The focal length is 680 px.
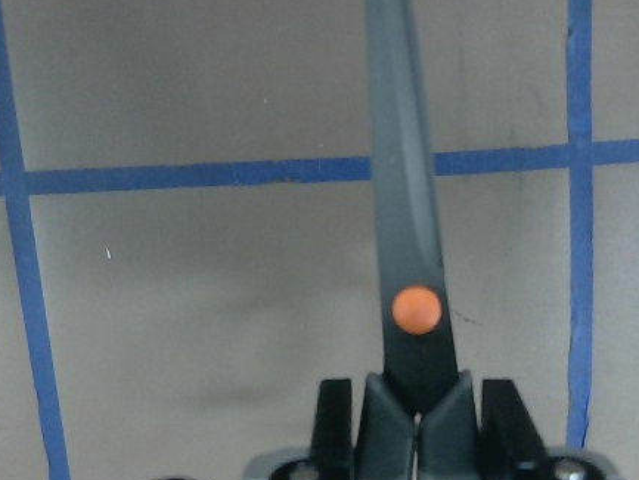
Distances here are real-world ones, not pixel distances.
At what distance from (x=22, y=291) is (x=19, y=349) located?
0.03 metres

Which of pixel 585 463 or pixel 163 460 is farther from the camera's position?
pixel 163 460

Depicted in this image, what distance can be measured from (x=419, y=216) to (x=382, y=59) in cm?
3.5

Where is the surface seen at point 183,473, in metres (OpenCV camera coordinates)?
(-0.063, 0.108, 0.320)

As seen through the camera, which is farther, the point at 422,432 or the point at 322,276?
the point at 322,276

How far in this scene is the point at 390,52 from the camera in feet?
0.49

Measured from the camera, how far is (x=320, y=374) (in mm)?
309

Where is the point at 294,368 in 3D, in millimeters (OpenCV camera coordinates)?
(-11, 58, 309)

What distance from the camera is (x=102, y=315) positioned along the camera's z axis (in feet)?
1.02

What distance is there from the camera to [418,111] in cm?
14.8

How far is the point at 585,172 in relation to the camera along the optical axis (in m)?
0.29

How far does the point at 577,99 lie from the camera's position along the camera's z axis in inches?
11.38

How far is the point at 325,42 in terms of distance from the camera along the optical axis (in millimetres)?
290

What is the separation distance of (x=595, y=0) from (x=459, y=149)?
3.33 inches

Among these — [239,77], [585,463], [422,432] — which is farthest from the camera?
[239,77]

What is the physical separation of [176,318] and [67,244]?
0.06 metres

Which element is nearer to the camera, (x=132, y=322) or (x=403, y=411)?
(x=403, y=411)

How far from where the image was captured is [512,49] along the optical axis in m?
0.29

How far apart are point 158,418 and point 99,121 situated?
5.28 inches

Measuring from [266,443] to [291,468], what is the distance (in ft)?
0.70

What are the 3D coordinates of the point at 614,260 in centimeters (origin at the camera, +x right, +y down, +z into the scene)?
(13.2, 0.9, 29.7)

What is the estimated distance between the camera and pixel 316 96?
0.960 feet

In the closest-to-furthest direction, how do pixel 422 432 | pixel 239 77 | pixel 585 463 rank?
pixel 585 463 → pixel 422 432 → pixel 239 77
